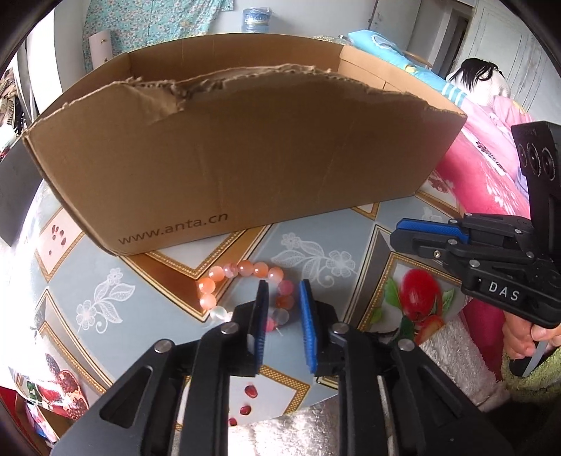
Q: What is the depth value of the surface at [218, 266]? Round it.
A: About 5 in
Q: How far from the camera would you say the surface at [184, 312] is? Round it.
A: About 5 in
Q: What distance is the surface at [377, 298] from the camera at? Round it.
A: About 5 in
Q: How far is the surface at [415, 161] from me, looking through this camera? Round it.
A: About 6 in
